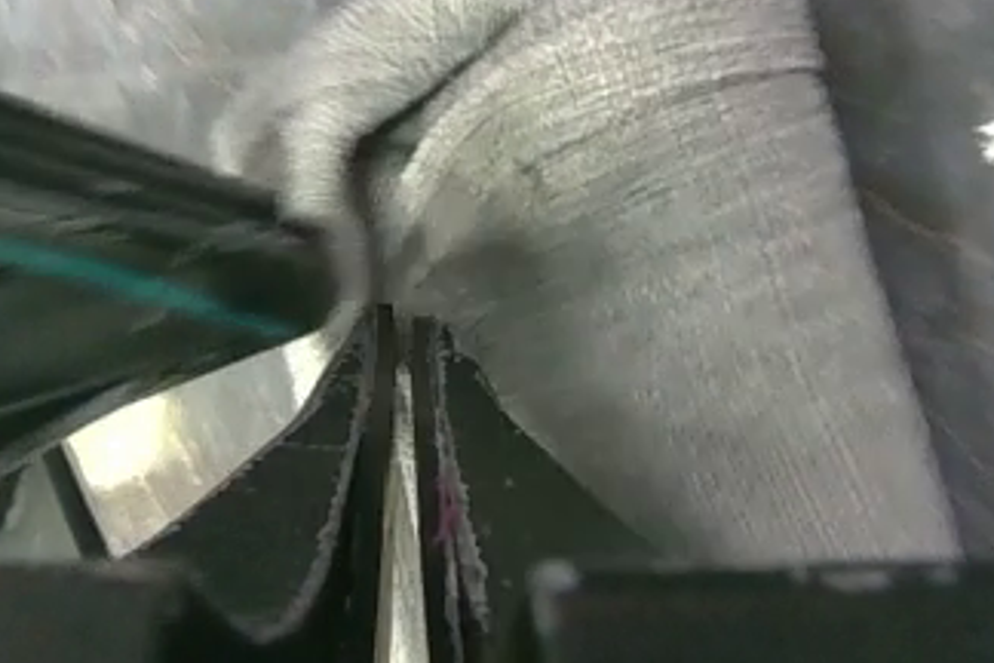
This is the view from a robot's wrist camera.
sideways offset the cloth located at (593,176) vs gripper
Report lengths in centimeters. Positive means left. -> -2.0
